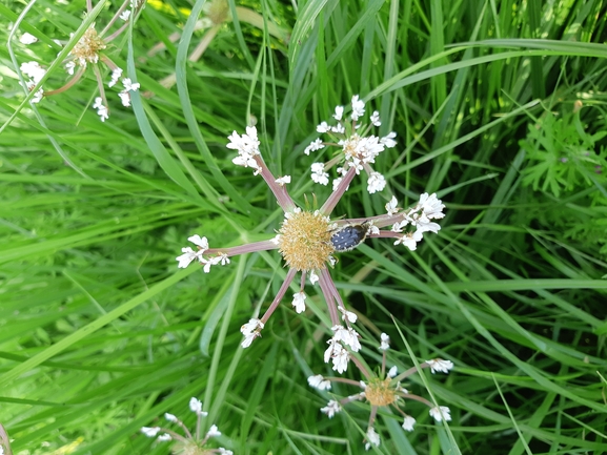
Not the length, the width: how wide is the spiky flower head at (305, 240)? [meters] 0.018
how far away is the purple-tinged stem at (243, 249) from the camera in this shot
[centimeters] 19.6
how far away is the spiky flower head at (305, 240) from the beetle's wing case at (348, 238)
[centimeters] 1.3
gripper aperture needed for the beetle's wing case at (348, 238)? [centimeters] 0.7
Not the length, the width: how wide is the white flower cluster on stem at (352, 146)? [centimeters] 2.9
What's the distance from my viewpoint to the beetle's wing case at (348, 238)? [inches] 7.4
